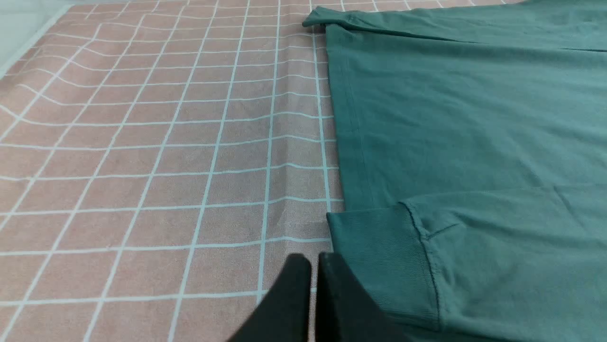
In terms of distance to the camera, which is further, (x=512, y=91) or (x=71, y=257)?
(x=512, y=91)

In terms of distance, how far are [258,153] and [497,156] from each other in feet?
0.656

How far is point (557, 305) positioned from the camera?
0.249m

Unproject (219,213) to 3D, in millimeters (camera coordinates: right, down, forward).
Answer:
(-63, 27, 313)

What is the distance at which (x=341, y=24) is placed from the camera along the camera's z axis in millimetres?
559

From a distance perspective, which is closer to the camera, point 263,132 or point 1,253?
point 1,253

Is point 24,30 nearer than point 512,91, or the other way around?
point 512,91

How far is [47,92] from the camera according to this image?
1.498 feet

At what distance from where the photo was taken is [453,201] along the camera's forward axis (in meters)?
0.316

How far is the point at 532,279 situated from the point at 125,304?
0.246m

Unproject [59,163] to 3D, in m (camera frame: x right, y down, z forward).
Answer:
(-0.208, -0.011, 0.364)

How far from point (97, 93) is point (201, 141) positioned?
0.156 metres

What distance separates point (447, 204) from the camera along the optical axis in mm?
313

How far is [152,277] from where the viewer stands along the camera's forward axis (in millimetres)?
271

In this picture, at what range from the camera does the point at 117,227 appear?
1.002 ft

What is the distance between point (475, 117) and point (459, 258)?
17.3 cm

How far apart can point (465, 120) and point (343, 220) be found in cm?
17.5

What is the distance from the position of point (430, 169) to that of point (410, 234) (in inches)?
3.02

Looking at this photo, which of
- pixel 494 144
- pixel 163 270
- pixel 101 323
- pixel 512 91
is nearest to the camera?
pixel 101 323

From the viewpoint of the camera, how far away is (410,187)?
0.329 metres

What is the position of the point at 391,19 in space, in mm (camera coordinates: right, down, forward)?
(117, -212, 581)

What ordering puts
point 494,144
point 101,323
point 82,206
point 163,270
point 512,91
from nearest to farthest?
point 101,323
point 163,270
point 82,206
point 494,144
point 512,91

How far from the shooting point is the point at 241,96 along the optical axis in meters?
0.445
